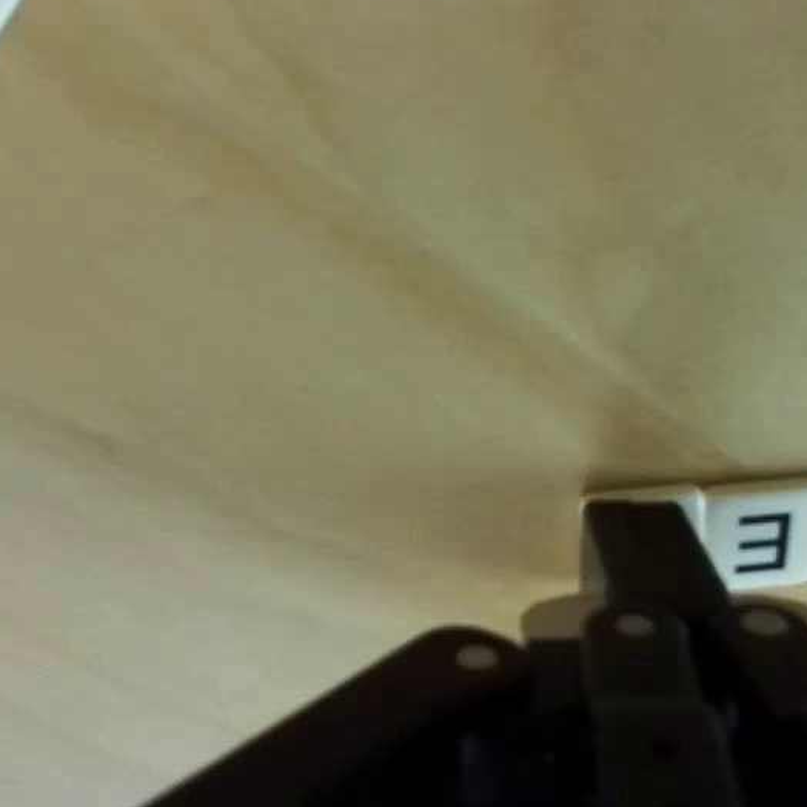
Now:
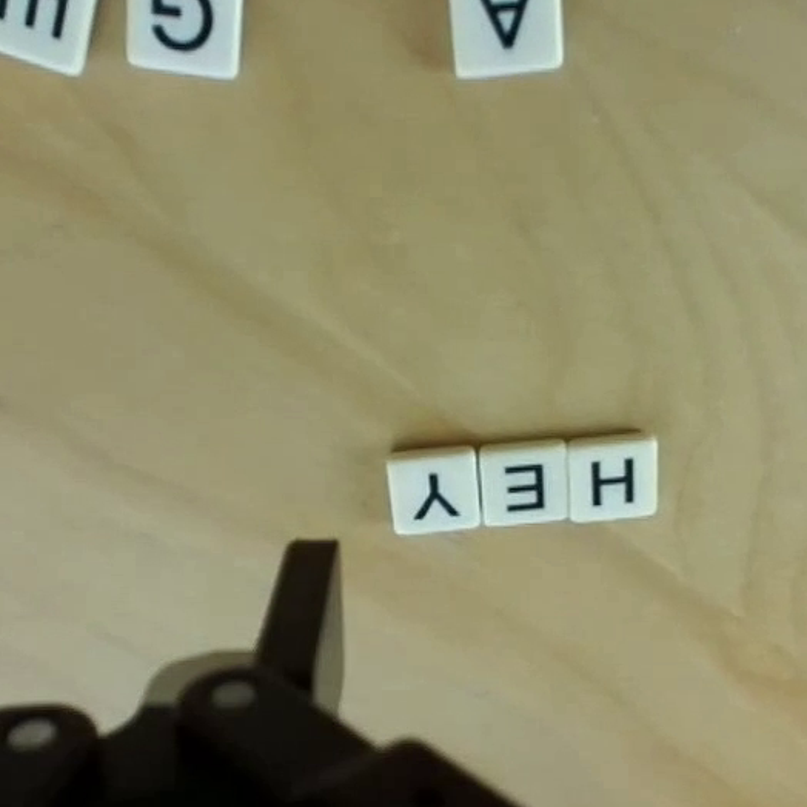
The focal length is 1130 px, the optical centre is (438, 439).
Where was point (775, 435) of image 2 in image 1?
out of view
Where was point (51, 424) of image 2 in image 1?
[180, 475]
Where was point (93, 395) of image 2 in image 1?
[239, 436]
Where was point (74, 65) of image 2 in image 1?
out of view
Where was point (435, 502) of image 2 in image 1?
hidden
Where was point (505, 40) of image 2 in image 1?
out of view
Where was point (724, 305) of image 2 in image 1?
out of view
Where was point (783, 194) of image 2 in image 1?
out of view
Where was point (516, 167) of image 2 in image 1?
out of view
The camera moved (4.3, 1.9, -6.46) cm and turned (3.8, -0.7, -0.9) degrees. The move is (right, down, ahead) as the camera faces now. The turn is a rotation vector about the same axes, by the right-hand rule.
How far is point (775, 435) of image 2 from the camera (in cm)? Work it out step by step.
Match in image 1: out of view, so can't triangulate
Depth ≈ 23.8 cm
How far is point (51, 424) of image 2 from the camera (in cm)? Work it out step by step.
Match in image 1: (180, 475)
Lens distortion: small
Without the rotation = (180, 475) rotated by (-3.8, 0.7, 0.9) degrees = (192, 546)
Shift in x = 192 - 51 = 141 px
Pixels from centre = 192 - 438 = -246 px
Depth = (focal length × move right - pixels from centre × move ahead) / shift = (1130 × 4.3 - (-246) × (-6.46)) / 141 = (4859 - 1589.16) / 141 = 3269.84 / 141 = 23.2 cm
